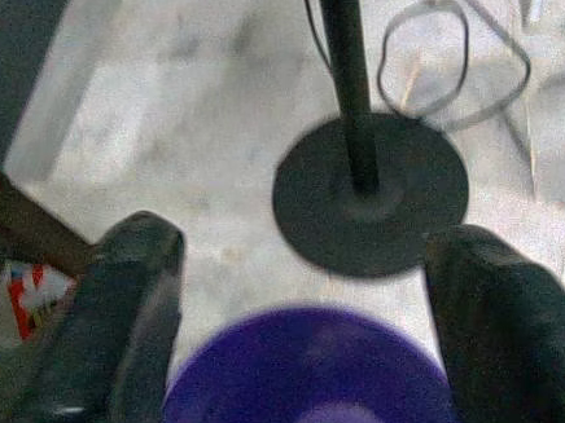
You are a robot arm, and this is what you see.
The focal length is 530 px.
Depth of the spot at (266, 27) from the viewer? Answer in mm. 1014 millimetres.
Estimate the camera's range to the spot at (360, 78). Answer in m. 0.595 metres.
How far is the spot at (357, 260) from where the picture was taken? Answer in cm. 76.7 centimetres.
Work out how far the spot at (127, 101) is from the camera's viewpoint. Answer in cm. 100.7 centimetres.
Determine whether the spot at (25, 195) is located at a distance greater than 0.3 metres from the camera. Yes.
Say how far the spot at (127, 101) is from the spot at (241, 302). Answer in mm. 473 millimetres.
